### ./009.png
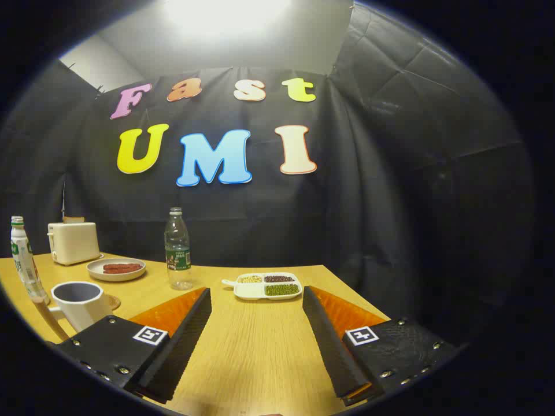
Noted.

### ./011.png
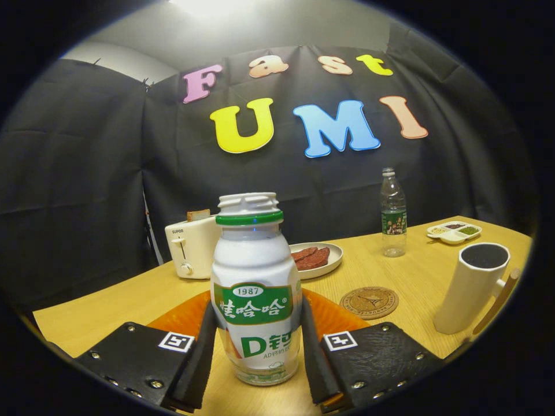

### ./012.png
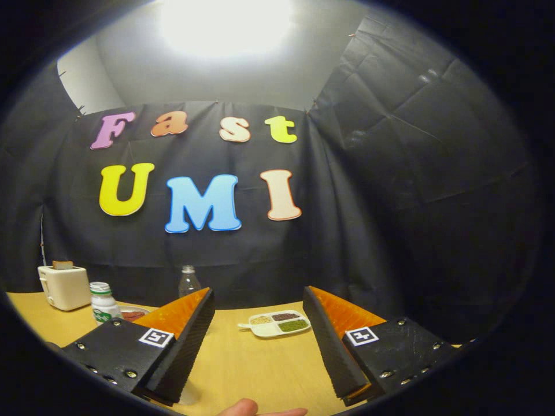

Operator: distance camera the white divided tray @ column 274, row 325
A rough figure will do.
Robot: about 38 cm
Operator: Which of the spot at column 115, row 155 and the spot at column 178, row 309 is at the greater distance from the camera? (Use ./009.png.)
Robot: the spot at column 115, row 155
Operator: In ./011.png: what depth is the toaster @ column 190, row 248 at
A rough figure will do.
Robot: about 37 cm
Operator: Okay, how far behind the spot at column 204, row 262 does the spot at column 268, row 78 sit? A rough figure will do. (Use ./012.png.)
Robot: about 35 cm
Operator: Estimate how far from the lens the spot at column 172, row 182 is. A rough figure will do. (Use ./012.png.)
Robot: about 79 cm
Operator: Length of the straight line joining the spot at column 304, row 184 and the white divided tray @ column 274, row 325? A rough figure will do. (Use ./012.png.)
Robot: about 79 cm
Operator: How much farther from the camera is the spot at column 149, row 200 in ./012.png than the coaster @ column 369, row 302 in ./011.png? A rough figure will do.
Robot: 53 cm
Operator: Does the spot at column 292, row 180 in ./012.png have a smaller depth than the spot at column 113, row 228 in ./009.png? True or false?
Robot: false
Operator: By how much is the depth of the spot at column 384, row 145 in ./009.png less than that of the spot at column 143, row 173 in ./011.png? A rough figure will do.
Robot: 11 cm
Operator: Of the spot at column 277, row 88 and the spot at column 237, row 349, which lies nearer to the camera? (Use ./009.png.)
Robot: the spot at column 237, row 349
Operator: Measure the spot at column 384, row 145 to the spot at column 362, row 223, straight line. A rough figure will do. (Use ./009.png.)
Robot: about 39 cm
